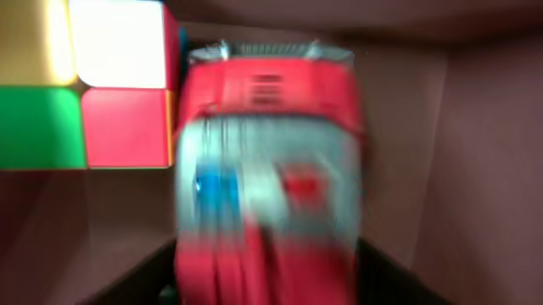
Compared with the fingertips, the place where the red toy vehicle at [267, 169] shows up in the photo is higher.
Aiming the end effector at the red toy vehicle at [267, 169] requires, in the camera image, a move up.
